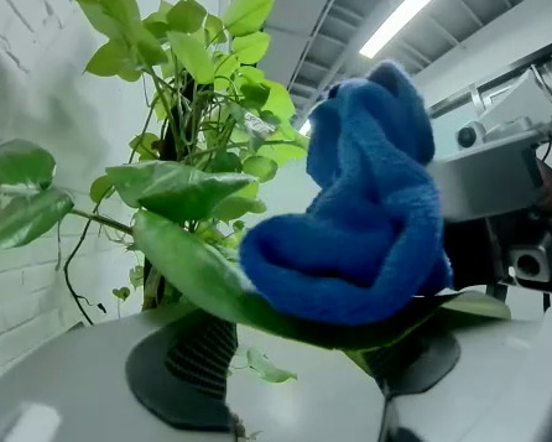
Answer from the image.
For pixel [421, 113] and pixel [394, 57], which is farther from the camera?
pixel [394, 57]
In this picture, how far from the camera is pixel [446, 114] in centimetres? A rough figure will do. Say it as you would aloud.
one hundred sixty-three centimetres
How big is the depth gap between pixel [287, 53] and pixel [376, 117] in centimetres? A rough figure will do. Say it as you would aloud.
one hundred seventy-one centimetres
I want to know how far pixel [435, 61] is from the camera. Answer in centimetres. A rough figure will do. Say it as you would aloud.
one hundred forty-six centimetres
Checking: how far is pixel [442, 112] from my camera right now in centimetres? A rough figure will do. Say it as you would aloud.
one hundred sixty-five centimetres
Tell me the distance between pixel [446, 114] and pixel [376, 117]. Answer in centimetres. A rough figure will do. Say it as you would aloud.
two hundred ninety-seven centimetres
